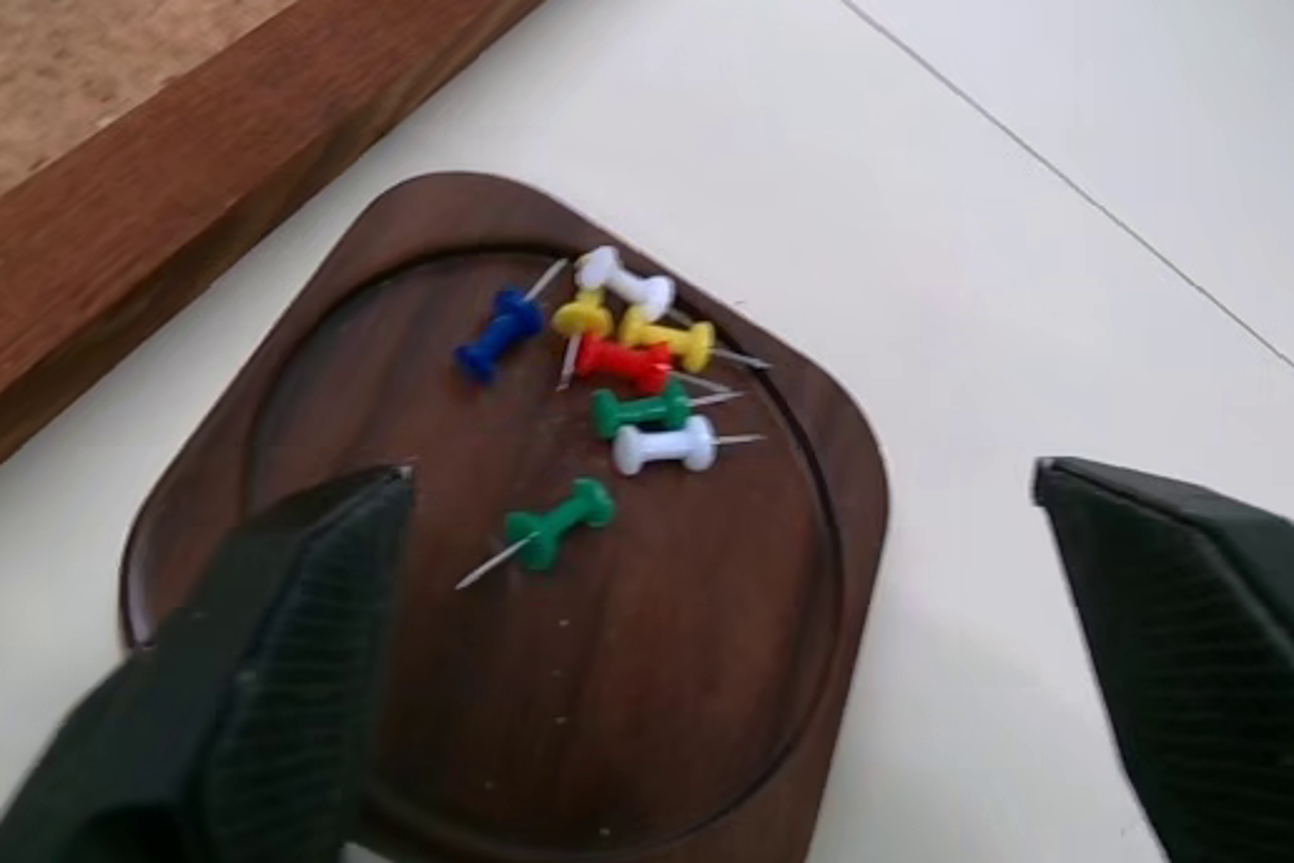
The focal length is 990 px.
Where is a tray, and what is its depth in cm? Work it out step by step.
Location: (668, 781)
Edge pixels: (233, 379), (831, 757)
Size in the image = sqrt((831 - 233)**2 + (757 - 379)**2) = 707 px
Real size ~ 9.2 cm
Distance = focal length * real size / size in the image = 990 * 9.2 / 707 = 12.9 cm
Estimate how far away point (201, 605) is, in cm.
6.9
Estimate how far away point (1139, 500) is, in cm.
8.4
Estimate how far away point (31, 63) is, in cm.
12.4
